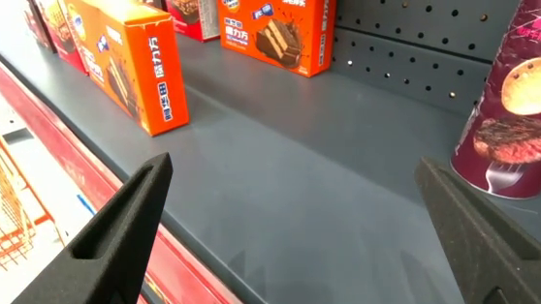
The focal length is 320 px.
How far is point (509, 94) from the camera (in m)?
0.214
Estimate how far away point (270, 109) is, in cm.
35.1
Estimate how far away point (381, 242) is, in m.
0.207
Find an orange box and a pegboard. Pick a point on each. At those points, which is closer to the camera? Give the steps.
Orange box: at (129, 68), depth ~ 28.4 cm
Pegboard: at (401, 58), depth ~ 39.3 cm
Comparison: 28.4 < 39.3
Closer to the camera: orange box
